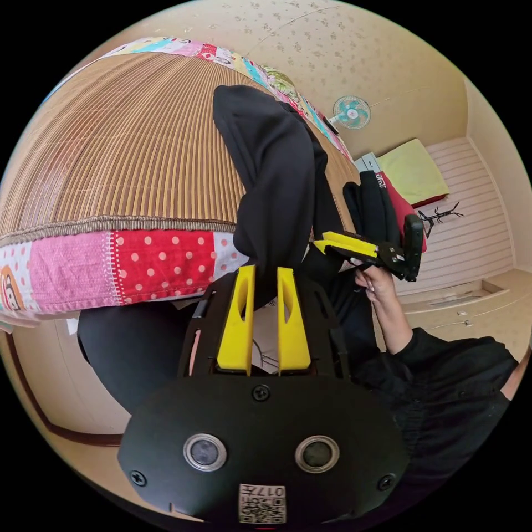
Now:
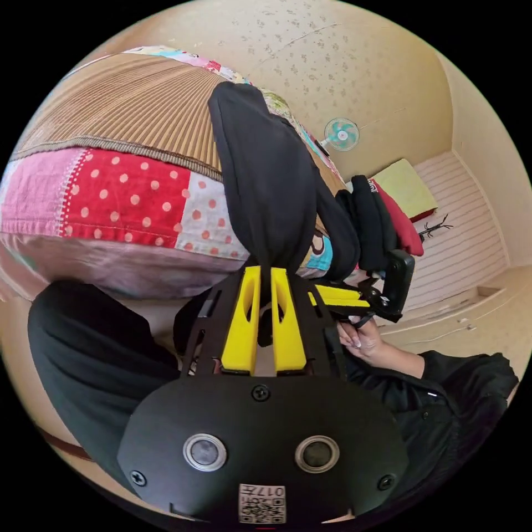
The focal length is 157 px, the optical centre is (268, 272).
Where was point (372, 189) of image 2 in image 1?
[380, 184]
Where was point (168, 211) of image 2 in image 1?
[203, 271]
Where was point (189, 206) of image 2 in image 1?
[217, 263]
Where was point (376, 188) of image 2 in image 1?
[383, 182]
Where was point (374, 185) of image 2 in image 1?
[382, 179]
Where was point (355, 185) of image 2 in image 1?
[363, 180]
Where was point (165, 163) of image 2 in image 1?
[191, 232]
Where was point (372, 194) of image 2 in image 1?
[379, 190]
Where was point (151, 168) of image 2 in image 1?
[181, 241]
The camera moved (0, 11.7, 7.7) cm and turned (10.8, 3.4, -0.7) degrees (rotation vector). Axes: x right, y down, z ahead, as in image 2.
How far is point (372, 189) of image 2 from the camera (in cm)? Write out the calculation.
Same point in image 1: (380, 184)
Lens distortion: too large to triangulate
Depth by eye ≈ 66.8 cm
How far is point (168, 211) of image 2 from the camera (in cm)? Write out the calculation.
Same point in image 1: (203, 271)
Lens distortion: too large to triangulate
Depth by eye ≈ 16.0 cm
